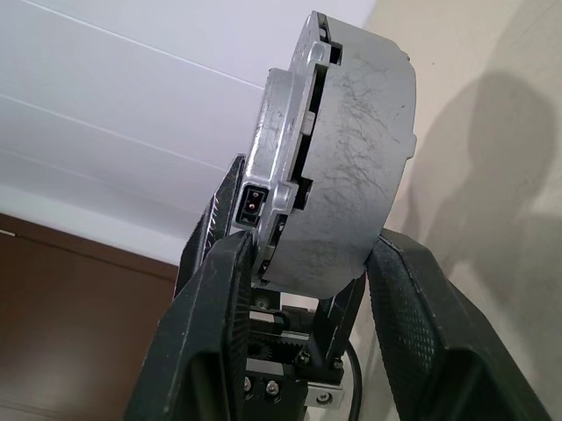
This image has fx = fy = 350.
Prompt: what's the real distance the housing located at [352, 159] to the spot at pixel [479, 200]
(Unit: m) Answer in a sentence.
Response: The Euclidean distance from the housing located at [352, 159] to the spot at pixel [479, 200] measures 0.100 m.

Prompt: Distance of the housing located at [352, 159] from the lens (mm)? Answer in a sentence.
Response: The housing located at [352, 159] is at a depth of 84 mm.

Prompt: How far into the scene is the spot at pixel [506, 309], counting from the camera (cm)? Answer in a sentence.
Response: Looking through the camera, the spot at pixel [506, 309] is about 12.1 cm away.

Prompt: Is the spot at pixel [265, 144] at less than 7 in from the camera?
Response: Yes

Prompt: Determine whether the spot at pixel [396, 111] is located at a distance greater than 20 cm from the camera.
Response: No

